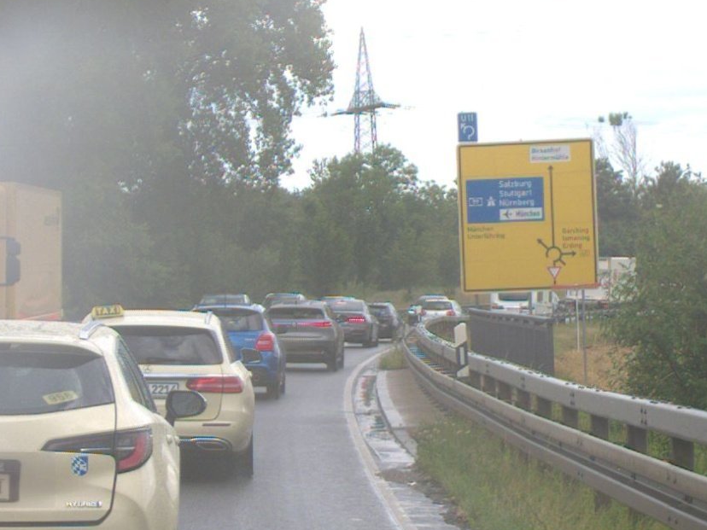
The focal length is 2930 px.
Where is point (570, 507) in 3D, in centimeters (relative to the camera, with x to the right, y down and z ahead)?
(148, 165, 2007)

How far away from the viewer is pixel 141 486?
1243 cm

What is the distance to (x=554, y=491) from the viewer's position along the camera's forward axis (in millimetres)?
21528

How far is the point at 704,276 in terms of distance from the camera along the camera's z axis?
91.5 ft

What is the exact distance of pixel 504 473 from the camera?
2391cm

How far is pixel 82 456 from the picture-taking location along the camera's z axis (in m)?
12.3

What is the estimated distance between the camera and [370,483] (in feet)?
82.3

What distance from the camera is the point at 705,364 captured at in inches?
1150

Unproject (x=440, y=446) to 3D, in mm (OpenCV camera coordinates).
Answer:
(903, 1886, 30626)

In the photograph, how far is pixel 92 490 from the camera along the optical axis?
1239 centimetres

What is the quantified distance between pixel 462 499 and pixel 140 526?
10.7m

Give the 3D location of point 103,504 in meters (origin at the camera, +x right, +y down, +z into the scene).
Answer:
(-1.06, 1.01, 12.37)

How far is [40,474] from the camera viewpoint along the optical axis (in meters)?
12.3
